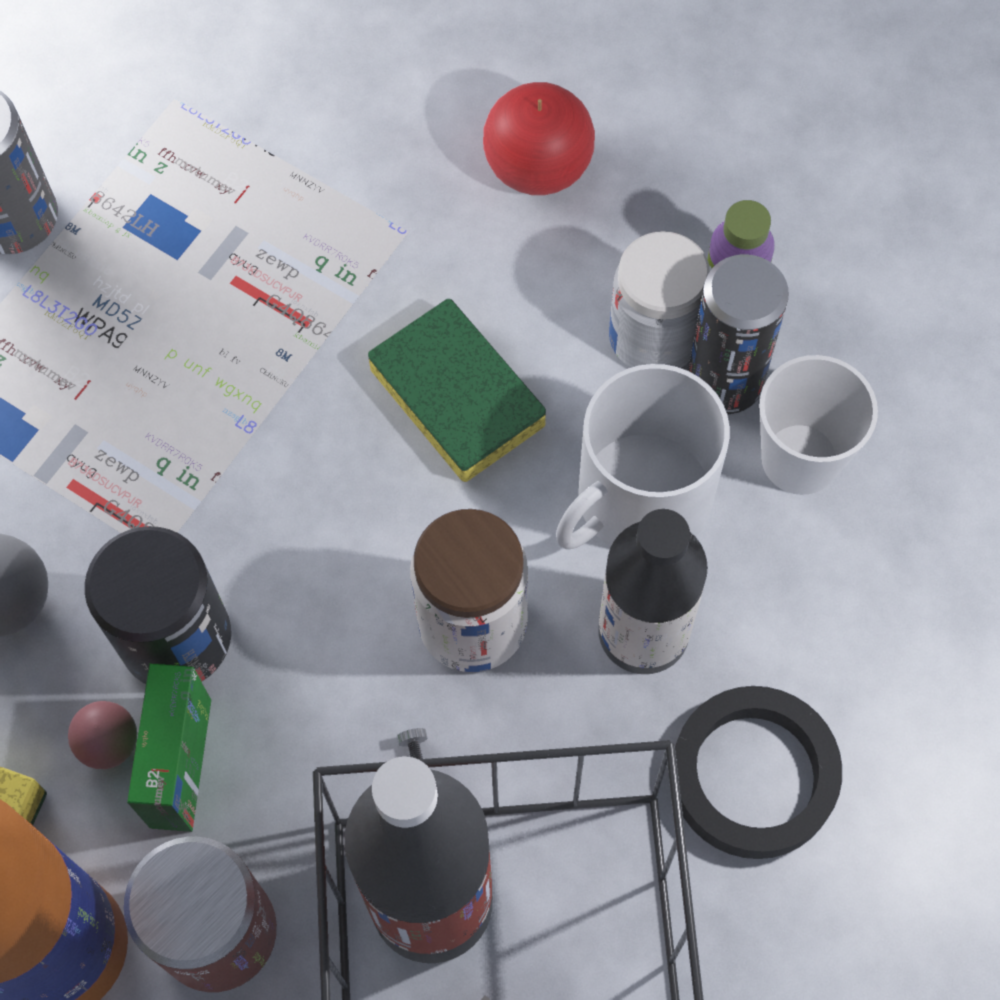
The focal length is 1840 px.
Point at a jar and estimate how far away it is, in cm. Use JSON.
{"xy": [657, 300], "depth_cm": 118.9}
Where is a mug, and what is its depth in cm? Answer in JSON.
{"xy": [647, 452], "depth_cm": 124.8}
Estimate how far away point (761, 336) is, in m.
1.16
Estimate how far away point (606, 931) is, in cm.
113.1
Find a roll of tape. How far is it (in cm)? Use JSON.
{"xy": [798, 726], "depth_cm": 115.6}
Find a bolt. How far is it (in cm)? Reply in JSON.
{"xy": [412, 741], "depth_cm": 116.4}
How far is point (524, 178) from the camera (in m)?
1.28
